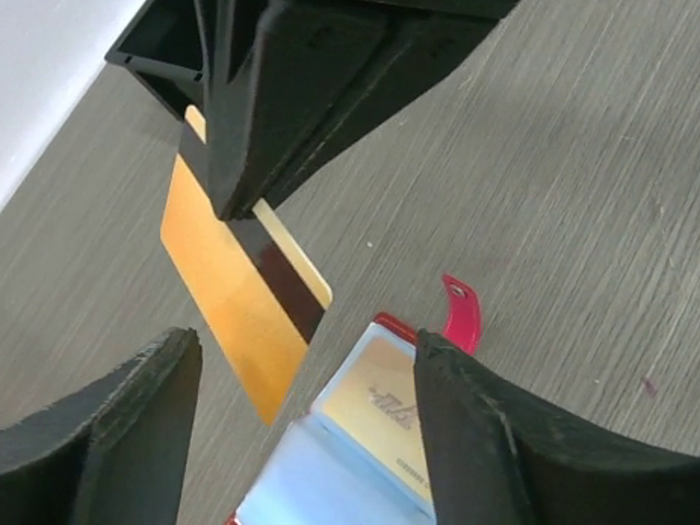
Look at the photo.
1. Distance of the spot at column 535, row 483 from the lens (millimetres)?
71 mm
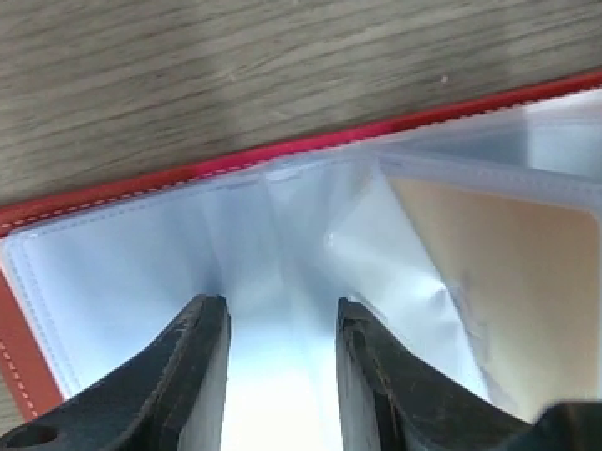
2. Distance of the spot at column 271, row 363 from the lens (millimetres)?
165 mm
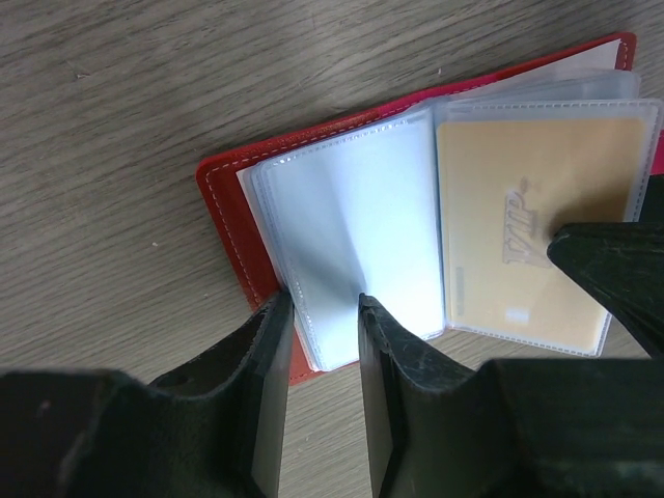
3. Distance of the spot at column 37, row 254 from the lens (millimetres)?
120 mm
